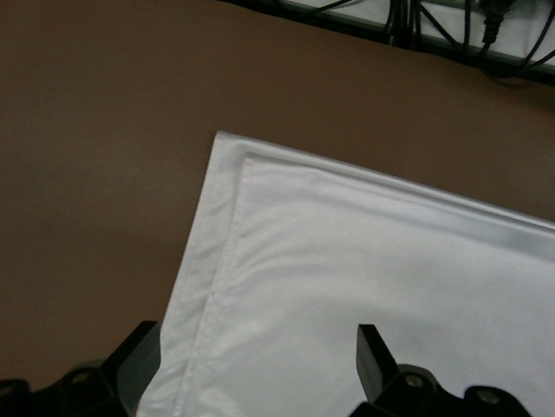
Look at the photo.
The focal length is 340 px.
Give me the range from the camera to pixel [337, 108]. I need it in inches. Tell me briefly.
Answer:
Around 15.7 in.
What's the distance between pixel [415, 354] and pixel [432, 253]? I need it in inches. Tell me briefly.
Answer:
Around 4.7 in.
Tell me the distance from the viewpoint to pixel [308, 78]. I need it in inches. Tell me briefly.
Answer:
15.8 in, roughly.
